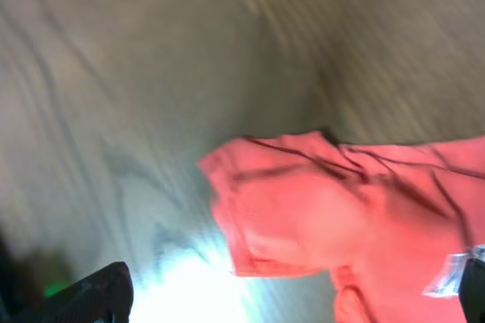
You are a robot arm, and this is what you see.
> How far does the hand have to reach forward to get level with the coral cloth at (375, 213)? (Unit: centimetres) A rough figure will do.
18
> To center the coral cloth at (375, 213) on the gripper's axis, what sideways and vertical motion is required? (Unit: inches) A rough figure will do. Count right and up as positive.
(3, -4)
